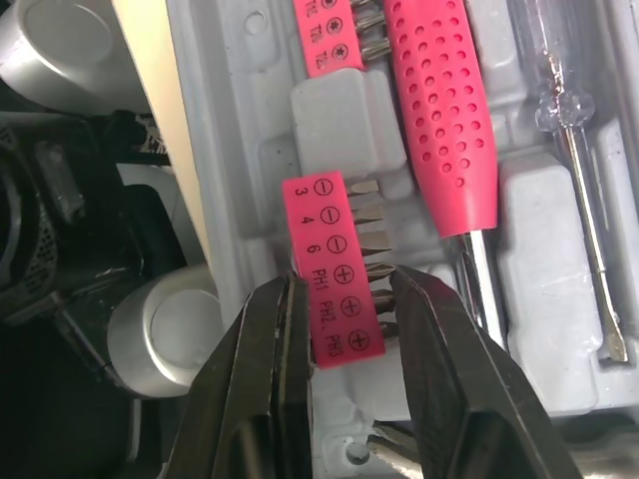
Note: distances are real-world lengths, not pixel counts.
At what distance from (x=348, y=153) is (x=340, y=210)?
20 millimetres

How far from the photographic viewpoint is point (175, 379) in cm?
22.9

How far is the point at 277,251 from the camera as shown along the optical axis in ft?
0.39

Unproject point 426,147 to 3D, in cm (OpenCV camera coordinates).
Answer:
(2.8, -2.4, 10.2)

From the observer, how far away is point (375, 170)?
0.348 ft

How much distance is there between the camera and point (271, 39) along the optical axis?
0.13 meters

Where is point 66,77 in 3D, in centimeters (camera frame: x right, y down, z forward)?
(-19.2, -12.2, 28.9)

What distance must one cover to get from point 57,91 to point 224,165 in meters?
0.27

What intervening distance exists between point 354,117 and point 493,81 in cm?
3.9

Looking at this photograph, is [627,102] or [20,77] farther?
[20,77]

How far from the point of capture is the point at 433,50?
0.10 m

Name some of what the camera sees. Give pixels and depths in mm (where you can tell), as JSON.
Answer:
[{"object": "pink bit holder", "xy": [329, 240], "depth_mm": 94}, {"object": "clear tester screwdriver", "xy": [564, 149]}]

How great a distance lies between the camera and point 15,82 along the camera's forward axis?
0.29m

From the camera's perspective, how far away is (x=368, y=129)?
105mm

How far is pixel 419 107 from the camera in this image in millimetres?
104

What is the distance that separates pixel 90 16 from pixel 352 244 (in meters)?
0.32

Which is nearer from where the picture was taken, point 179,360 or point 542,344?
point 542,344

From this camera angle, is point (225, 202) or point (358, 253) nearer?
point (358, 253)
